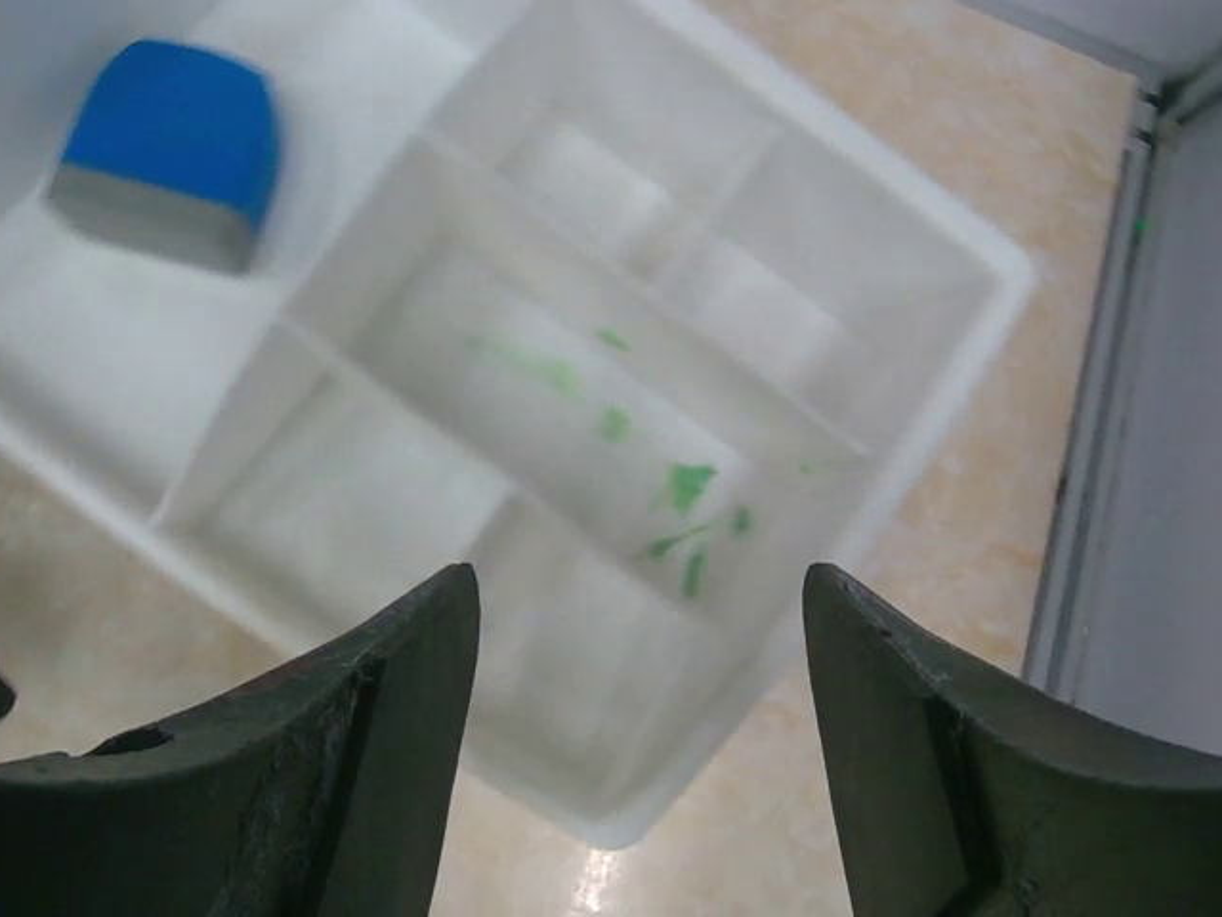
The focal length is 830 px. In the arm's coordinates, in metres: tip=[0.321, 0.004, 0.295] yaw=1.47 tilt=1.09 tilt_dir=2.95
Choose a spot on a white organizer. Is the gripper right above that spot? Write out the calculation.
White organizer: pixel (610, 285)
Where the gripper would land: (599, 598)
Offset right in the image ≈ -0.003 m
Offset up in the image ≈ 0.073 m
Image right, in the arm's axes = (cos(yaw), sin(yaw)) = (cos(1.47), sin(1.47)) = (0.101, 0.995)
Image up, in the arm's axes = (-sin(yaw), cos(yaw)) = (-0.995, 0.101)
Move = offset right * image right + offset up * image up = -0.003 * (0.101, 0.995) + 0.073 * (-0.995, 0.101) = (-0.073, 0.004) m
Goal = tip + move = (0.321, 0.004) + (-0.073, 0.004) = (0.248, 0.008) m
Length of the move = sqrt((-0.073)^2 + 0.004^2) = 0.073 m
Lined up (within 0.02 m)? 0.073 >= 0.02, so no
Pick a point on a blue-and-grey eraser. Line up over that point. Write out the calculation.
Blue-and-grey eraser: pixel (170, 157)
Where the gripper would land: (599, 598)
Offset right in the image ≈ -0.112 m
Offset up in the image ≈ 0.105 m
Image right, in the arm's axes = (cos(yaw), sin(yaw)) = (cos(1.47), sin(1.47)) = (0.101, 0.995)
Image up, in the arm's axes = (-sin(yaw), cos(yaw)) = (-0.995, 0.101)
Move = offset right * image right + offset up * image up = -0.112 * (0.101, 0.995) + 0.105 * (-0.995, 0.101) = (-0.116, -0.101) m
Goal = tip + move = (0.321, 0.004) + (-0.116, -0.101) = (0.205, -0.097) m
Length of the move = sqrt((-0.116)^2 + (-0.101)^2) = 0.154 m
Lined up already (within 0.02 m)? 0.154 >= 0.02, so no
